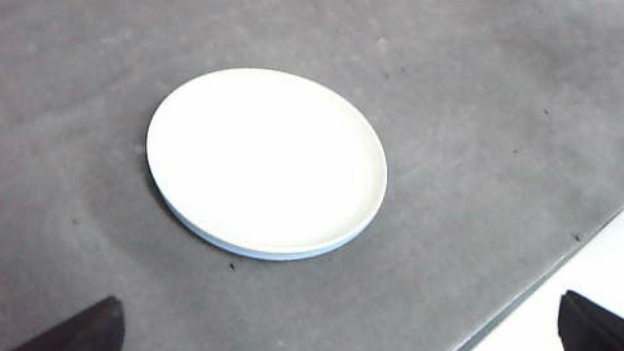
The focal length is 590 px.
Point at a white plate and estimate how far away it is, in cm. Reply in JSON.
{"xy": [267, 159], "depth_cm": 52.0}
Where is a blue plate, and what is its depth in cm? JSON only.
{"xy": [224, 241], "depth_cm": 45.9}
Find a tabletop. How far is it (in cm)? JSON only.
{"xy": [502, 52], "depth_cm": 70.1}
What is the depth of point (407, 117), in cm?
59.9
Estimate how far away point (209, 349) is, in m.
0.42
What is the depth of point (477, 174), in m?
0.57
